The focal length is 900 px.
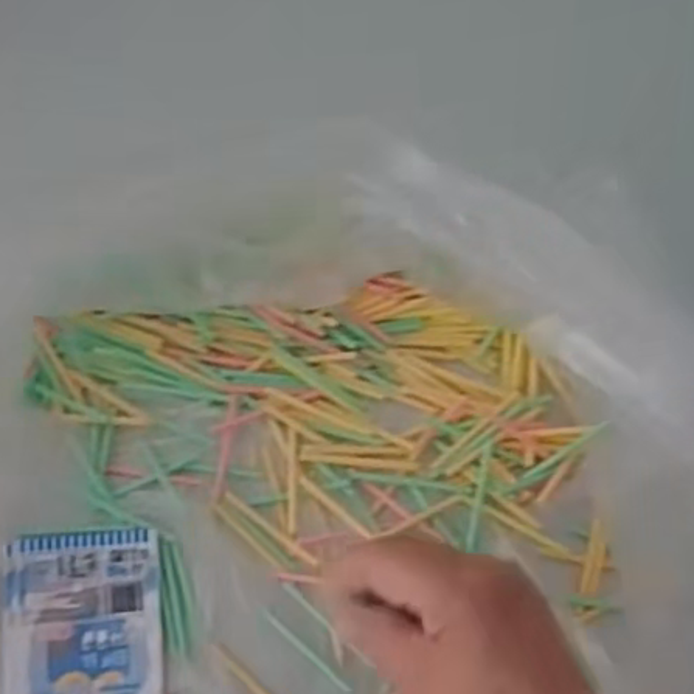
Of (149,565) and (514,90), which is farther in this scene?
(514,90)

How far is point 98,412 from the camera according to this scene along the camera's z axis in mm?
475

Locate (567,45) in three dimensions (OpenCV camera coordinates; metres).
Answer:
(0.183, -0.245, 0.839)

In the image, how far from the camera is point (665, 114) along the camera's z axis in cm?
81.7

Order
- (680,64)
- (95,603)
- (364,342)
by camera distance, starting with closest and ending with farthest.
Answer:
(95,603)
(364,342)
(680,64)

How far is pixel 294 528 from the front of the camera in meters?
0.444

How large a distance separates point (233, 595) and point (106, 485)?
3.51 inches

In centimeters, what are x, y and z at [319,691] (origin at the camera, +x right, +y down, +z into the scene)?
(-1.3, 16.4, 40.4)

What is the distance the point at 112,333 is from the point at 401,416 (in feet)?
0.545

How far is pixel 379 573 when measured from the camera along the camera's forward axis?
0.354 m

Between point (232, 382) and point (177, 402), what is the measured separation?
0.104 ft

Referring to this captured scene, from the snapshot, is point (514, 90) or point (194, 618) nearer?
point (194, 618)

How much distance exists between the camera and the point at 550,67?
0.850 meters

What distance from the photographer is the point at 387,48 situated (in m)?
0.891

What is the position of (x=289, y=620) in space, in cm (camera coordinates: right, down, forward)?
(-2.8, 13.5, 42.2)

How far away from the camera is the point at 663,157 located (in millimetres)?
825

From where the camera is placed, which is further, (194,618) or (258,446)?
(258,446)

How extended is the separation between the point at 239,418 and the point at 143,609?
0.379 feet

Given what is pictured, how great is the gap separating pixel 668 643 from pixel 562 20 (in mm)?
582

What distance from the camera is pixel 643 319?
33.02 inches

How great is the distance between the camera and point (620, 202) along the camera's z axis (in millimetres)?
847

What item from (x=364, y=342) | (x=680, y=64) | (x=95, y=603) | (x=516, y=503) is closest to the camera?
(x=95, y=603)

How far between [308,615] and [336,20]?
0.629 m
